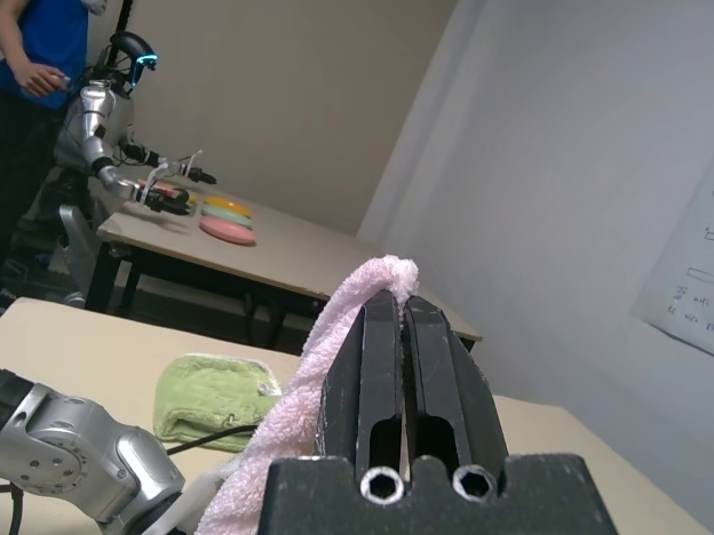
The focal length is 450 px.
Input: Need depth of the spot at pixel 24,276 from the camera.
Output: 1870 millimetres
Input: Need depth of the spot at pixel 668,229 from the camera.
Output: 1370 millimetres
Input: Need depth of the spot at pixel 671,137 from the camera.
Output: 1426 millimetres
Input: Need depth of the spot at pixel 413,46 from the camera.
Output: 2280 millimetres
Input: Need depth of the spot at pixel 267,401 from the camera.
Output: 567 millimetres
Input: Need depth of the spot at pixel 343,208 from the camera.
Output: 2478 millimetres
